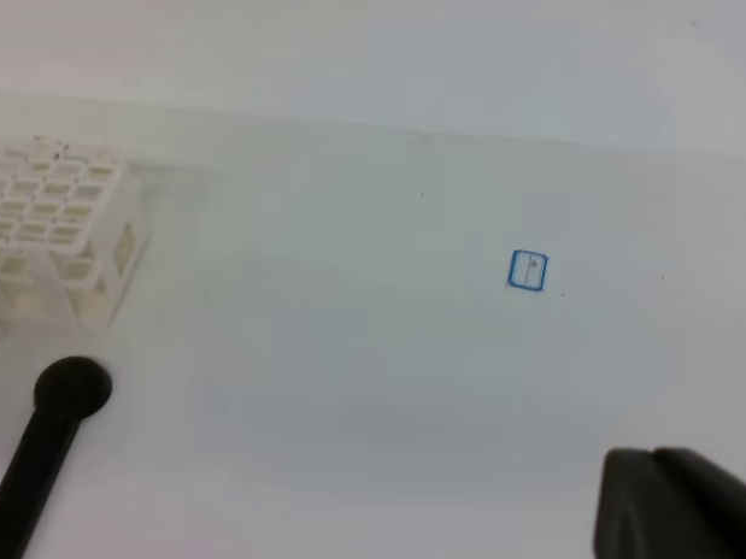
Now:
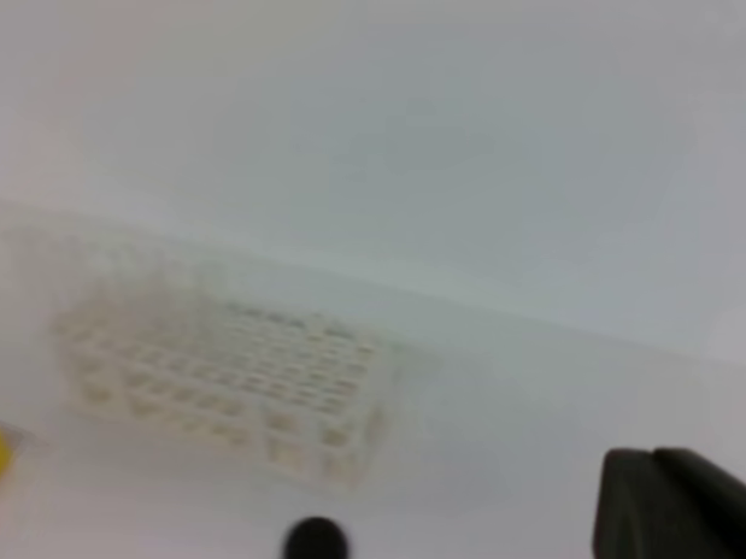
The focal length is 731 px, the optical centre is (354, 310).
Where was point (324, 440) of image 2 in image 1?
[65, 275]
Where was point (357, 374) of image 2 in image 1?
[92, 198]
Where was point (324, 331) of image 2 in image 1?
[49, 156]
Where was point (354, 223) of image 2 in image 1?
[77, 31]
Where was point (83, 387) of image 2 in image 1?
out of view
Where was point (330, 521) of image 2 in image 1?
[88, 358]
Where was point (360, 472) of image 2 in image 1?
[119, 305]
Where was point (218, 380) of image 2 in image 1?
out of view
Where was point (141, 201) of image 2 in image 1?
out of view
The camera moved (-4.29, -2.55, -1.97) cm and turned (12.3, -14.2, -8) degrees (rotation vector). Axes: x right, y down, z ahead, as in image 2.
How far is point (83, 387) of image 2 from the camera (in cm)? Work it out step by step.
In image 1: out of view, so can't triangulate
Depth by eye: about 55.0 cm
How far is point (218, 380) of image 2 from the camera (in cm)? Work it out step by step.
In image 1: out of view, so can't triangulate
Depth by eye: about 51.0 cm
